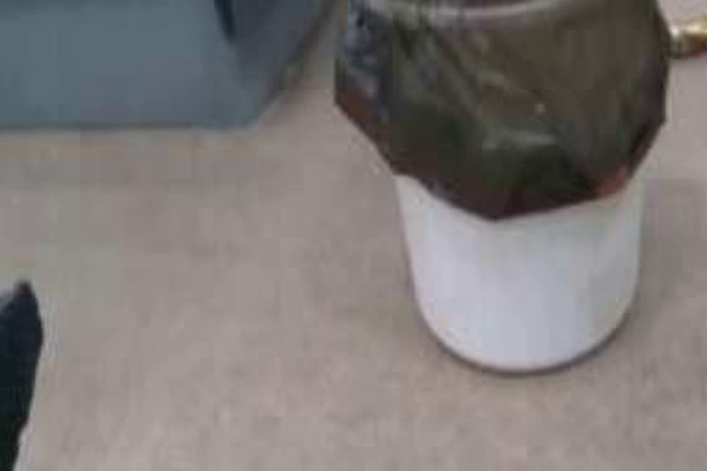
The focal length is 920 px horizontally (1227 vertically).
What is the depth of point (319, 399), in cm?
75.6
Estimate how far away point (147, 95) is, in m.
1.154
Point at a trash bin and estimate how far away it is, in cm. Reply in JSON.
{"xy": [506, 45], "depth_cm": 59.4}
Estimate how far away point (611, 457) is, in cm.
64.9
